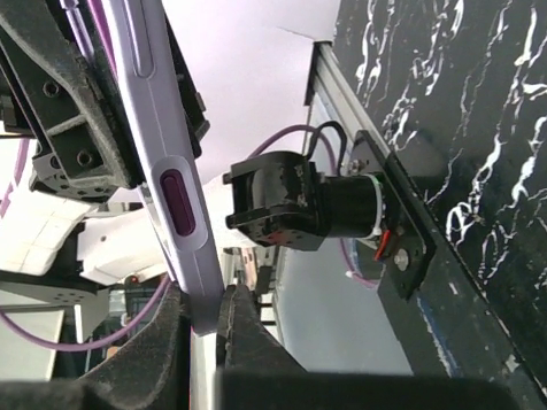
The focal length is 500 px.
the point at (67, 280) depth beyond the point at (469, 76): 6.0 inches
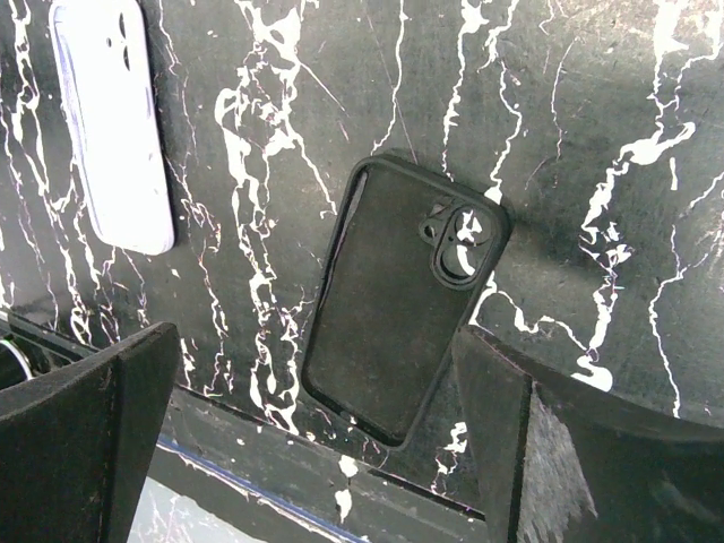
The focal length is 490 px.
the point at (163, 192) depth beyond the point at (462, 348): 6.1 inches
